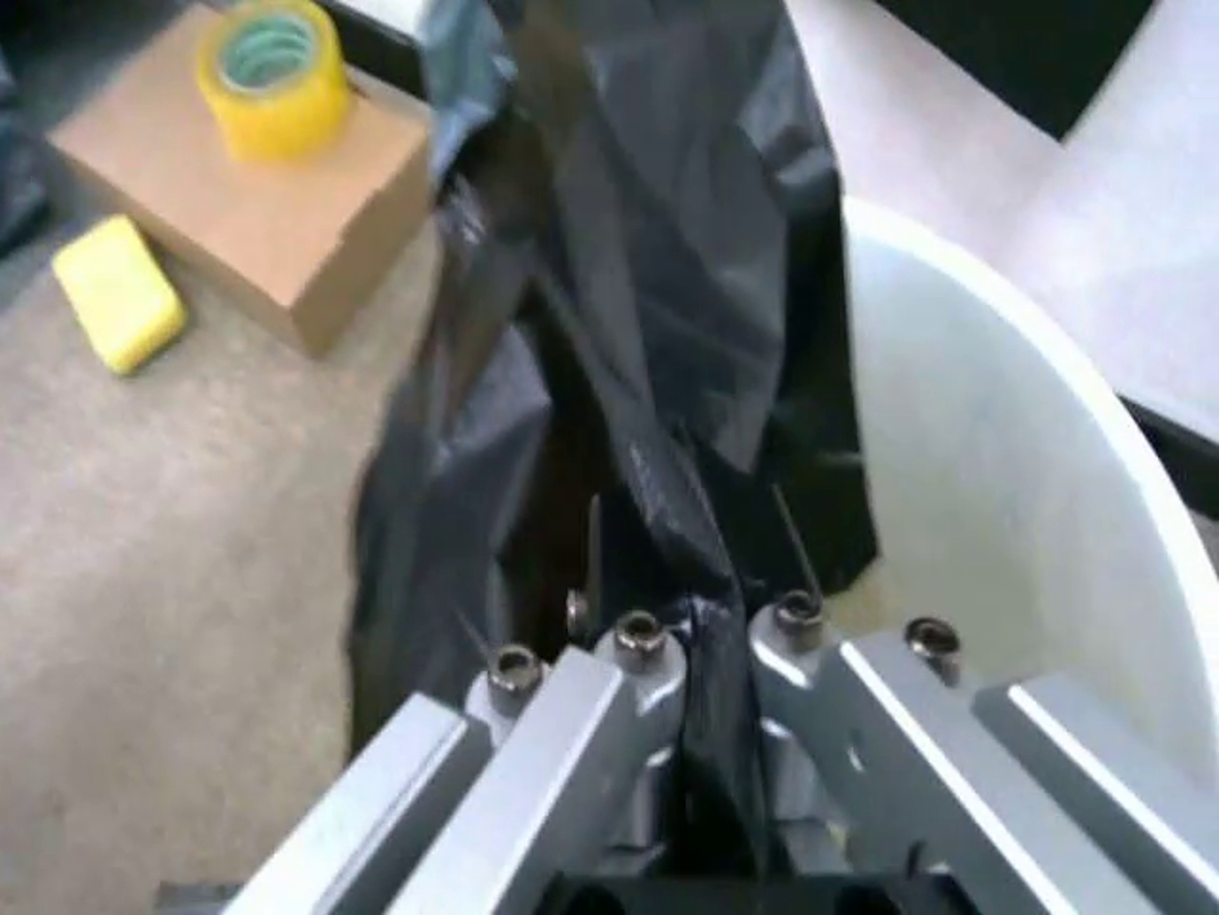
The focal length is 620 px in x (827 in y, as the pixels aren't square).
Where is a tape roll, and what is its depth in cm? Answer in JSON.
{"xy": [269, 65], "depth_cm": 58.2}
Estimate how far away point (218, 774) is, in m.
0.409
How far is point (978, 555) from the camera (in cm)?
29.7
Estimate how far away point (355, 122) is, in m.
0.572
